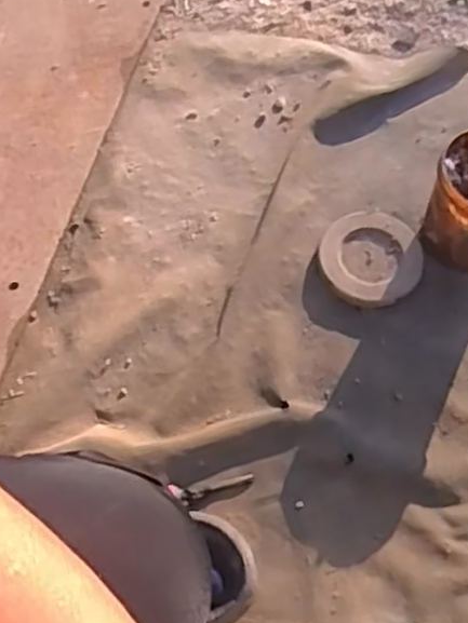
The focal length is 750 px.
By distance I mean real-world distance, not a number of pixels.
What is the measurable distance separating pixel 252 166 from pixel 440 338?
12.85 inches

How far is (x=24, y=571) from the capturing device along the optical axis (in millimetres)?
217

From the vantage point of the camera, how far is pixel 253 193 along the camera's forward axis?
95.3 centimetres

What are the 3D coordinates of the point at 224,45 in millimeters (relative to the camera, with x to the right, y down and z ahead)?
(-13, -382, 1081)

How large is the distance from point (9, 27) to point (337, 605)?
0.871 meters

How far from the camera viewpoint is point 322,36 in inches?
43.09

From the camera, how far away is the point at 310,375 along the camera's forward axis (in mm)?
841

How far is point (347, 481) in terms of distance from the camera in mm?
779

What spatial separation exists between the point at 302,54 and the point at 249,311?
1.373 ft

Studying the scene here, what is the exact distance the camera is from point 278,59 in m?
1.056

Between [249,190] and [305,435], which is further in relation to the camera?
[249,190]

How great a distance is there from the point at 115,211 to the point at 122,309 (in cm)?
14.4

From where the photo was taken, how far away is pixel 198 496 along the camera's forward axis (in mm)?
769

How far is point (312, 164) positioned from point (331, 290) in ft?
0.610

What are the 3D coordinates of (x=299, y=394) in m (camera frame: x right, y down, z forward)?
(0.073, 0.091, 0.826)

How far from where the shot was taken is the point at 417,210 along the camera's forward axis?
946mm

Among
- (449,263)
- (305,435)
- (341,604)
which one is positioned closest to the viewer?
(341,604)

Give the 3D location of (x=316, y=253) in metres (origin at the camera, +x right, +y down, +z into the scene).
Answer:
(0.099, -0.071, 0.902)

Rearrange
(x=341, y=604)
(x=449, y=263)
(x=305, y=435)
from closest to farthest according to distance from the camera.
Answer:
(x=341, y=604) < (x=305, y=435) < (x=449, y=263)

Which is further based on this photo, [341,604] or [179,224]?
[179,224]

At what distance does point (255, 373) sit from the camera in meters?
0.840

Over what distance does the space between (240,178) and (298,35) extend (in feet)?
0.906

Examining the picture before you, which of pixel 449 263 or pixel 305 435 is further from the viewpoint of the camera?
pixel 449 263
